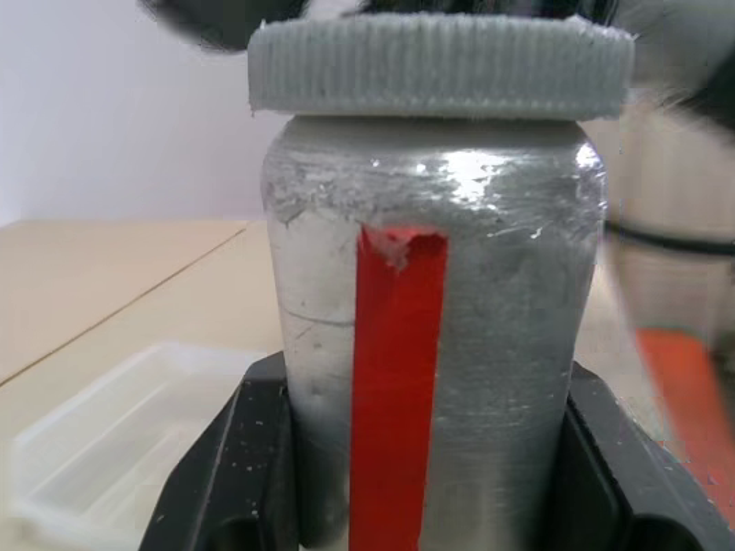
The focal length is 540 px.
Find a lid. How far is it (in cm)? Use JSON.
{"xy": [392, 65], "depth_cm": 5.6}
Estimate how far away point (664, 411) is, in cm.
24.5
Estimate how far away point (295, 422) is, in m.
0.075
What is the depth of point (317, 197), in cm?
6.2
